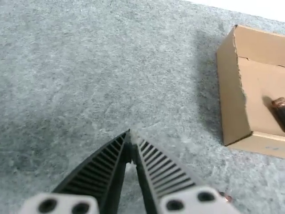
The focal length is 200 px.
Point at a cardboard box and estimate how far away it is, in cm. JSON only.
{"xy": [231, 89], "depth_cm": 23.8}
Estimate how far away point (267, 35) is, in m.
0.263
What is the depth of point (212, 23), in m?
0.333
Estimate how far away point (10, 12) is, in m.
0.270
